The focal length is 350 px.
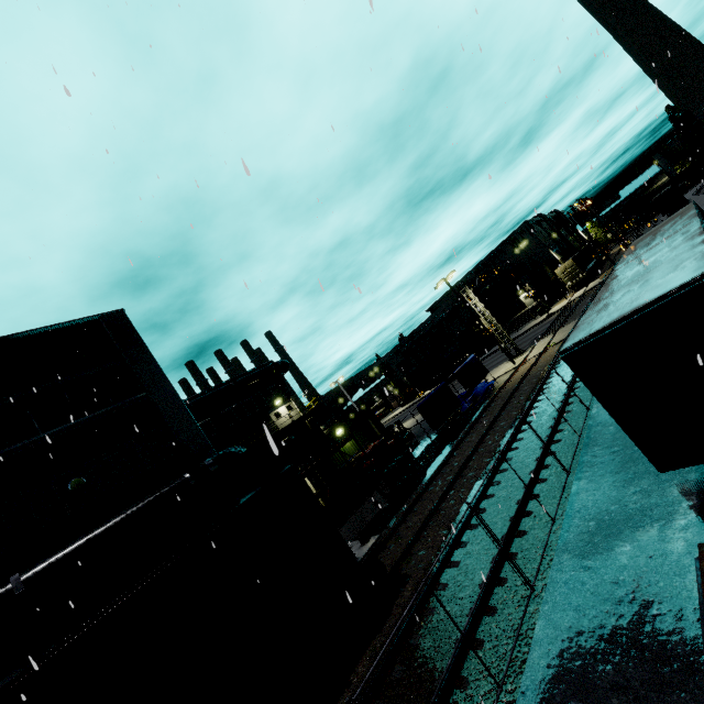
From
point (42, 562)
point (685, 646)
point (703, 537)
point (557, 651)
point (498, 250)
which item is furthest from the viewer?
point (498, 250)

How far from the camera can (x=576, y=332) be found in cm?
758

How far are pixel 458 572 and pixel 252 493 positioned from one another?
6.03m

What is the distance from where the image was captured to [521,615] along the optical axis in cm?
694

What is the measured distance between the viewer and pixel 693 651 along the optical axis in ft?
16.3

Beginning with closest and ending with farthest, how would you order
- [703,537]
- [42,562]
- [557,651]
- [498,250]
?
[557,651]
[703,537]
[42,562]
[498,250]

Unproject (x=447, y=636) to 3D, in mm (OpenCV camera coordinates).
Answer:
(2080, 6216, 7695)

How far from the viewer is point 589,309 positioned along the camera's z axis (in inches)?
357

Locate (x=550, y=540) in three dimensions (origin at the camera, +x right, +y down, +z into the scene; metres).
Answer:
(4.69, 4.45, 8.31)

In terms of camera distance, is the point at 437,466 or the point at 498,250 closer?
the point at 437,466

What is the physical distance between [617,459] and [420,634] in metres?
7.14

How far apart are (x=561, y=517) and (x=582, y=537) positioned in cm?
79

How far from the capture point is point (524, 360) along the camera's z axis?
97.1 ft

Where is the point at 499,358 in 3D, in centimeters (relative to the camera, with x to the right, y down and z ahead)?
(1830, 75, 4353)

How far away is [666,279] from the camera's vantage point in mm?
6512

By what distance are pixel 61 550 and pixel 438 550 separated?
442 inches

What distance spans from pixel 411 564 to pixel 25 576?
1089cm

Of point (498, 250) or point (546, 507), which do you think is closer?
point (546, 507)

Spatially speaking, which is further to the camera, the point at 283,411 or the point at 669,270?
the point at 283,411

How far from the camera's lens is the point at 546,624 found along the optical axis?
6504mm

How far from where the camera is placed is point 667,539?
22.2 feet

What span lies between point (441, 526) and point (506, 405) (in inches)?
410

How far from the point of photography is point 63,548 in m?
10.1
